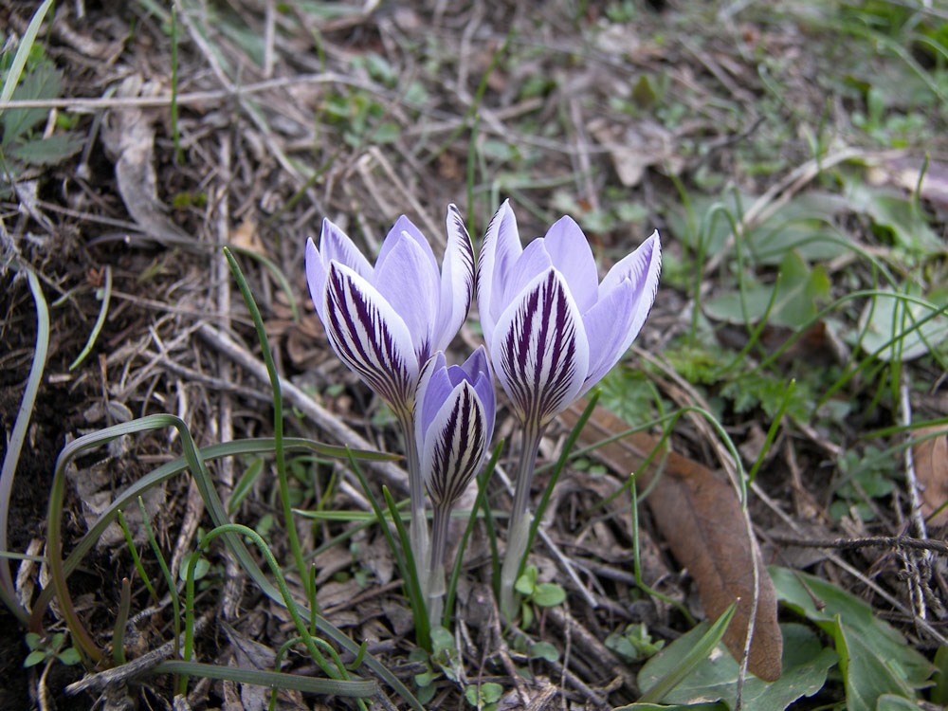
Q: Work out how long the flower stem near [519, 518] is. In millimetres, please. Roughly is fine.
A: approximately 44mm
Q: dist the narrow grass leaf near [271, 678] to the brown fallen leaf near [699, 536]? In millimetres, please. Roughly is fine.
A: approximately 115mm
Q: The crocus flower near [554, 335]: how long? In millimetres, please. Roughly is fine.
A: approximately 79mm
